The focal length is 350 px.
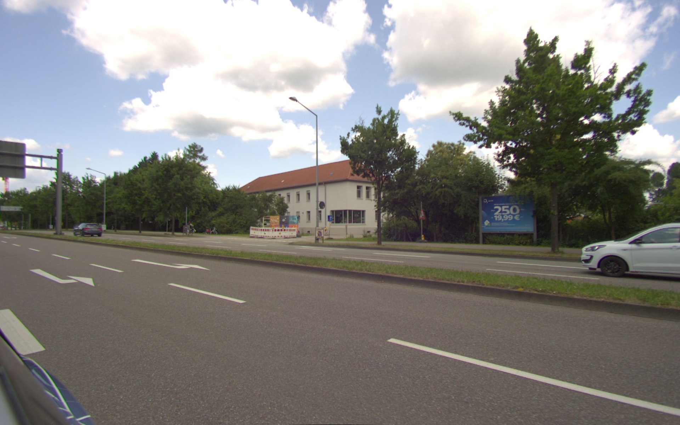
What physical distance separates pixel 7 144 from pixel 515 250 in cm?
3945

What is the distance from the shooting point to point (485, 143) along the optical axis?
54.7ft

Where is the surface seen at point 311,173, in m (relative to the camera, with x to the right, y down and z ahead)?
(-4.53, -7.12, 67.57)

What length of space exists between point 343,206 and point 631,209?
37370 mm

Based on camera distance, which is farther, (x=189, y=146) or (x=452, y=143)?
(x=189, y=146)

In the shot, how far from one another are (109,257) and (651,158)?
26945mm

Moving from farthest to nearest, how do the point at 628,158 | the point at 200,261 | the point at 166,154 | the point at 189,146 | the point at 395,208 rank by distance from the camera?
1. the point at 189,146
2. the point at 166,154
3. the point at 395,208
4. the point at 628,158
5. the point at 200,261

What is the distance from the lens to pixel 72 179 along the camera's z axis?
76208 millimetres

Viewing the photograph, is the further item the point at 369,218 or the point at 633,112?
the point at 369,218

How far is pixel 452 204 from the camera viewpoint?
1079 inches

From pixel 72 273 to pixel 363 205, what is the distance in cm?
4767

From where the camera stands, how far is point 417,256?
1618 cm

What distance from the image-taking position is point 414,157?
71.0ft

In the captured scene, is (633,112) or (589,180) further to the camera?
(589,180)

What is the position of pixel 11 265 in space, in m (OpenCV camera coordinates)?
(-11.00, 1.81, 12.03)

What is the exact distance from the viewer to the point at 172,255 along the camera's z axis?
47.0ft

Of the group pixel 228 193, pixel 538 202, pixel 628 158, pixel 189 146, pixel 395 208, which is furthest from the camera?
pixel 189 146

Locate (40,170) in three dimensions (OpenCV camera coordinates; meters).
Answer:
(-26.01, -3.53, 31.24)

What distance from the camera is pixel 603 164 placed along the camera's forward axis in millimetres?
16073

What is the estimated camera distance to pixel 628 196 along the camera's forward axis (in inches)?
765

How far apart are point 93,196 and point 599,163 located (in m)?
69.3

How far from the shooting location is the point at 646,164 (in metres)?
18.7

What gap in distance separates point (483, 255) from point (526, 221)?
383 inches
